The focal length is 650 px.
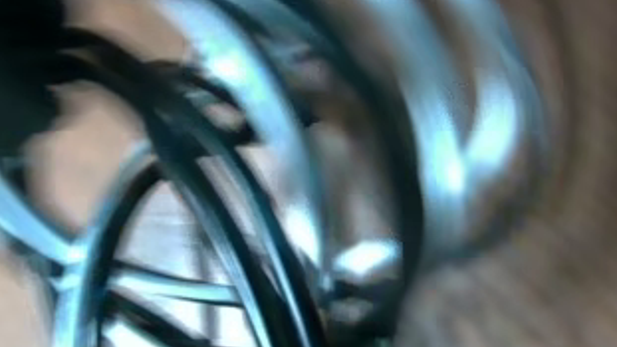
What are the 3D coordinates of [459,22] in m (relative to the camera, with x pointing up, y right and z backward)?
(0.039, 0.039, -0.171)

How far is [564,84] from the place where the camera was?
16.6 centimetres

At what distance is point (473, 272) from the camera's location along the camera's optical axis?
0.172m

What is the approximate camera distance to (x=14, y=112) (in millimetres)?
81

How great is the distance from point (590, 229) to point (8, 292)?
19.5 centimetres

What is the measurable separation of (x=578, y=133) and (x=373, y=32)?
0.059m

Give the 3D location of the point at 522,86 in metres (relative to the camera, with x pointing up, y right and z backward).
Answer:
(0.022, 0.055, -0.169)

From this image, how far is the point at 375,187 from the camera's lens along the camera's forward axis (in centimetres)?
17.5

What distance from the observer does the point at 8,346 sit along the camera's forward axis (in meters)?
0.229

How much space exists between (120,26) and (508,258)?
140mm

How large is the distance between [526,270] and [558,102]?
44 mm

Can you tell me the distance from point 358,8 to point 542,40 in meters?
0.048

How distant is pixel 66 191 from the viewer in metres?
0.219

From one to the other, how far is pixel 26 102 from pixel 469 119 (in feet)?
0.391

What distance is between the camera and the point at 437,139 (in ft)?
0.560

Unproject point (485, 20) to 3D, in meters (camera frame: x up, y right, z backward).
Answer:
(0.039, 0.045, -0.170)

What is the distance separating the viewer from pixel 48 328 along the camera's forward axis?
21.7 cm

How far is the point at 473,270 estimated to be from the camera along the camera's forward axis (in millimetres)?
172
